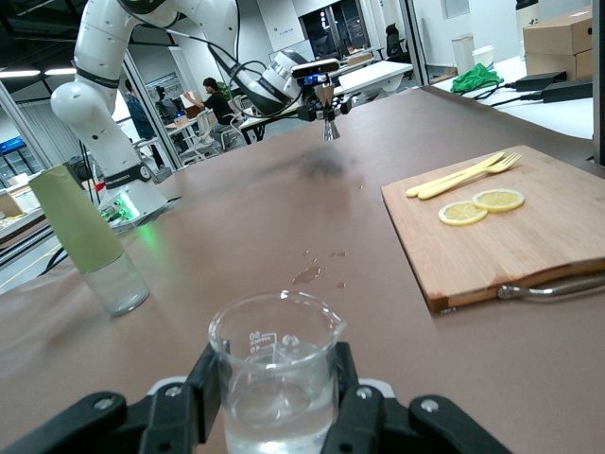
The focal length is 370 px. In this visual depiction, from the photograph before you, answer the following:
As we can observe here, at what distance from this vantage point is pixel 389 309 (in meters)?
0.371

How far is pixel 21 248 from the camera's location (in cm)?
156.7

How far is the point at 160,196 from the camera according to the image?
1123 mm

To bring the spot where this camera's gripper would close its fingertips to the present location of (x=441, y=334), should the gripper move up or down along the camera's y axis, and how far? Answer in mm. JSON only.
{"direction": "down", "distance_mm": 33}

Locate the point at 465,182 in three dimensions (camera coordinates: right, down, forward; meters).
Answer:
(0.234, -0.068, 0.531)

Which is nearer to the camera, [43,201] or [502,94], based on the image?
[43,201]

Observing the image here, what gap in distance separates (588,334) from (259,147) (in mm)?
1411

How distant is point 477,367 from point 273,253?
35.8 centimetres

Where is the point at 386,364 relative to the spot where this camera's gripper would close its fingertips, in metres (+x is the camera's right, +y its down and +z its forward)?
(0.080, 0.056, 0.146)

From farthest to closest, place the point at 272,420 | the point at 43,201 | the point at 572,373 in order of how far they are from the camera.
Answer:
the point at 43,201, the point at 572,373, the point at 272,420

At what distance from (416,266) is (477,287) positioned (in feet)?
0.237

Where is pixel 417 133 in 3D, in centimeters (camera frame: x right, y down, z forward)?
(27.9, -23.5, 90.4)

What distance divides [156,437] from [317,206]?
618 millimetres

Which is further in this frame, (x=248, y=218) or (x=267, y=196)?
(x=267, y=196)

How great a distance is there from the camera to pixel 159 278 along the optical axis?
0.646 m

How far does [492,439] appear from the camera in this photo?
9.5 centimetres

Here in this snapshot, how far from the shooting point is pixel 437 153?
0.728 metres

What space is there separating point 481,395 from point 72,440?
255 mm

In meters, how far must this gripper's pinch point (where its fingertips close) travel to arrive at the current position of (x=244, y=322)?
0.024

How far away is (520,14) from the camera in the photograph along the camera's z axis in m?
1.244

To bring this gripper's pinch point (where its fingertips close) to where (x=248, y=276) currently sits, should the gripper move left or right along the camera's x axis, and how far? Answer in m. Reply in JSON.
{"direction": "left", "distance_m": 0.072}

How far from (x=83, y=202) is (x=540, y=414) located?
22.54 inches

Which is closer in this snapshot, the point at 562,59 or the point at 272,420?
the point at 272,420

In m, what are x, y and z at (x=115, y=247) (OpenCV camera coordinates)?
(-0.289, 0.029, 0.557)

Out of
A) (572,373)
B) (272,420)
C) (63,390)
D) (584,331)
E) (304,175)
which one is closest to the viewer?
(272,420)

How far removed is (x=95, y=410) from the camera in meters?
0.104

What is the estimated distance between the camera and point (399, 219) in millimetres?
500
